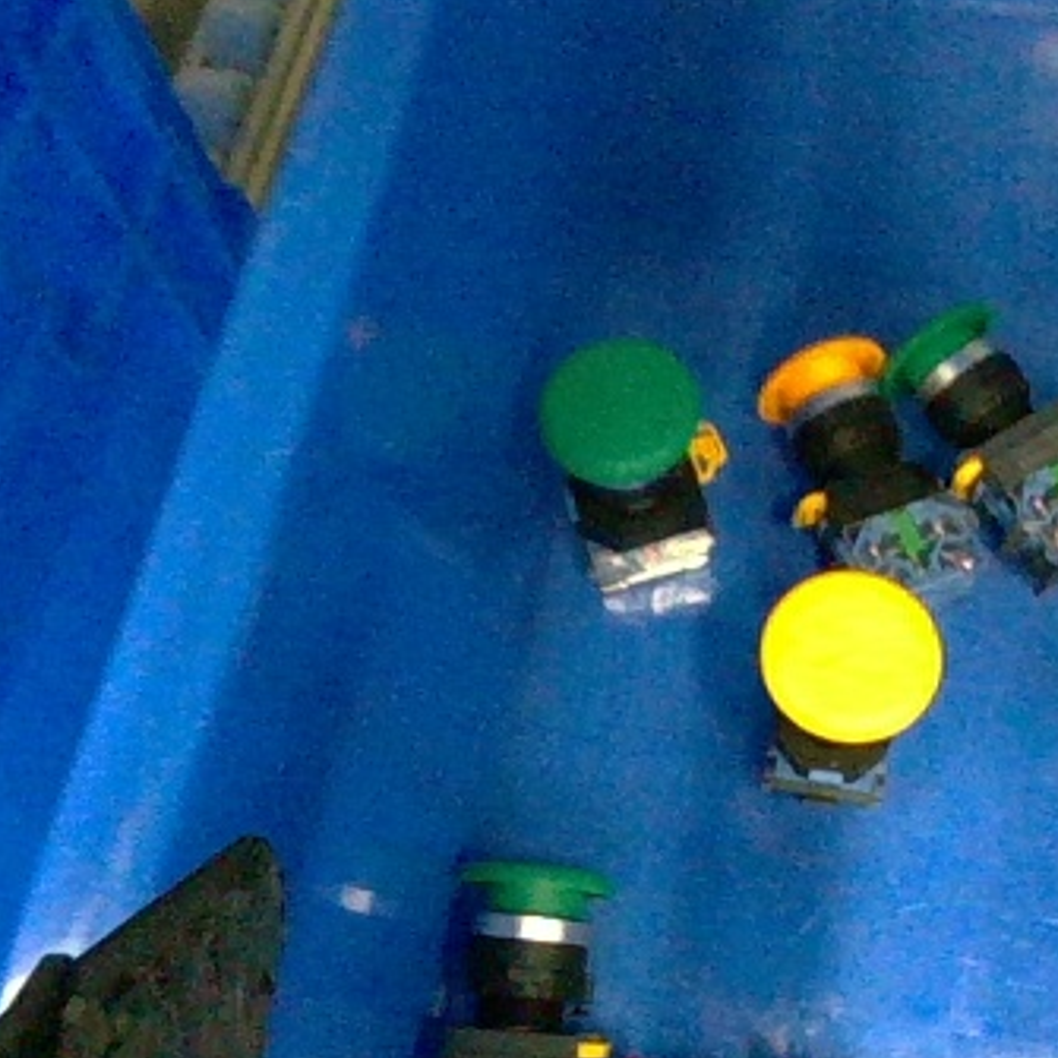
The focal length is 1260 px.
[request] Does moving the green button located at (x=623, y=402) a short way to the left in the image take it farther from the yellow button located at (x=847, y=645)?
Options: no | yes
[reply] yes
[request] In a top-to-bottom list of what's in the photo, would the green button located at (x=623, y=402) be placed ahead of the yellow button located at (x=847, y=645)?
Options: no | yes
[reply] yes
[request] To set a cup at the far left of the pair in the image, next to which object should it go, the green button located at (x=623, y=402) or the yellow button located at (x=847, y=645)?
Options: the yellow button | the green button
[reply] the green button
